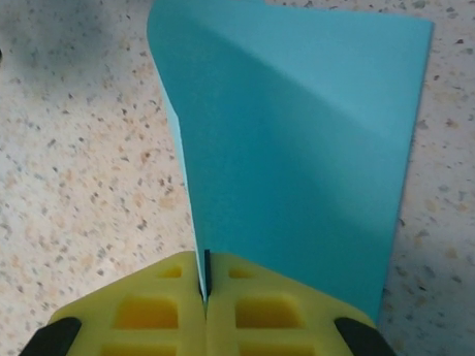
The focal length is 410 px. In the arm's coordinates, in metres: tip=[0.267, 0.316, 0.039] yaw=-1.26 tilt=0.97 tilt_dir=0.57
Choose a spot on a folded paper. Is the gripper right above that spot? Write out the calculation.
Folded paper: pixel (303, 141)
Going straight down, the gripper lands at: (244, 285)
Gap right in the image ≈ 0.022 m
Gap up in the image ≈ 0.041 m
Image right, in the arm's axes = (cos(yaw), sin(yaw)) = (cos(-1.26), sin(-1.26)) = (0.306, -0.952)
Image up, in the arm's axes = (-sin(yaw), cos(yaw)) = (0.952, 0.306)
Move = gap right * image right + gap up * image up = 0.022 * (0.306, -0.952) + 0.041 * (0.952, 0.306) = (0.046, -0.008) m
Goal = tip + move = (0.267, 0.316) + (0.046, -0.008) = (0.313, 0.308) m
Distance to move = sqrt(0.046^2 + (-0.008)^2) = 0.047 m
Lined up (within 0.02 m)? 0.047 >= 0.02, so no
